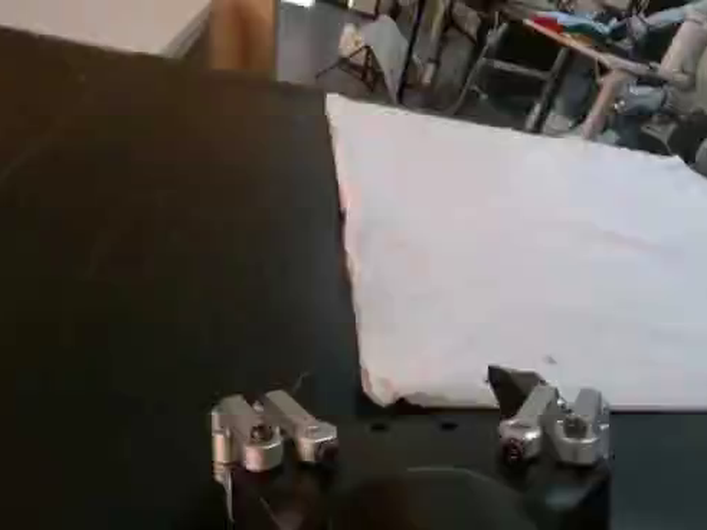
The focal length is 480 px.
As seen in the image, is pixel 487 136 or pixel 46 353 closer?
pixel 46 353

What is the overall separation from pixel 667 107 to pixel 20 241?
8.169ft

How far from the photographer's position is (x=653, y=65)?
166.5 cm

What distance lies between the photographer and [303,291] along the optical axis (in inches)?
12.89

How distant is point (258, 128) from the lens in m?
0.523

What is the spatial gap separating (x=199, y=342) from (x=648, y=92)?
8.012 feet

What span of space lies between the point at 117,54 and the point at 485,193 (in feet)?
1.611

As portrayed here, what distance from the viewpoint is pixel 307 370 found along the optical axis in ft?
0.895

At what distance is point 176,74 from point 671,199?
0.649 m

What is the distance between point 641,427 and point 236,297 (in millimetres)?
264

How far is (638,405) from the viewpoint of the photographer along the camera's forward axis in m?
0.288

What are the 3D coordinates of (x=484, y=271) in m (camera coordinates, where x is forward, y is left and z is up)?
(0.378, -0.106, -0.005)

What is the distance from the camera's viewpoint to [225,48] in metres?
1.110

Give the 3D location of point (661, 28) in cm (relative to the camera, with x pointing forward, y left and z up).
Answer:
(238.8, -162.1, 124.5)

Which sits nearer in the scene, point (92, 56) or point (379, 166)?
point (379, 166)

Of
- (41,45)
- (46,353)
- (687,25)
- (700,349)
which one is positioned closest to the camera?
(46,353)

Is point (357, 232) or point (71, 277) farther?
point (357, 232)

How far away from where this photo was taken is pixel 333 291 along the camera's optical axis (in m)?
0.333

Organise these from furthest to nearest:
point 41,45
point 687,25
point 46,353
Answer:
1. point 687,25
2. point 41,45
3. point 46,353

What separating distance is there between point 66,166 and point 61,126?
0.075 m

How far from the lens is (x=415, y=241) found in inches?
15.64

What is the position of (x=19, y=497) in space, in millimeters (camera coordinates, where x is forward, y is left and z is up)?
(197, 133, -93)

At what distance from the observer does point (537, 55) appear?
12.340ft
